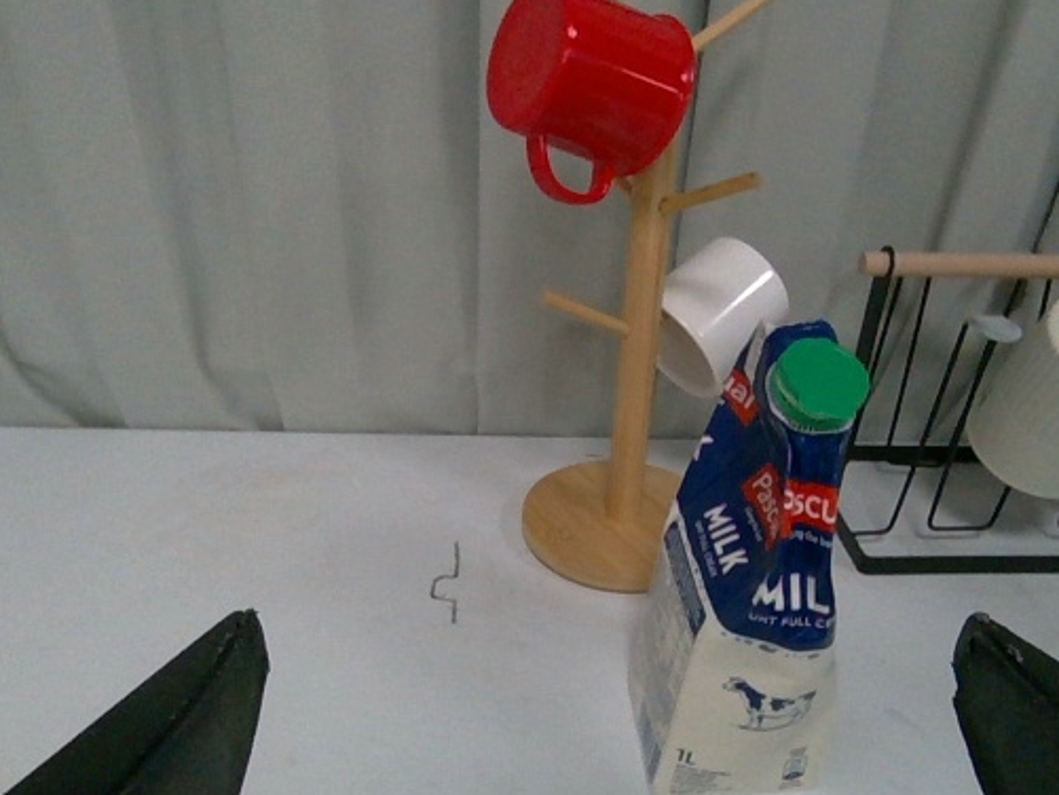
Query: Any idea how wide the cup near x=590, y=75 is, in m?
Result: Approximately 0.090 meters.
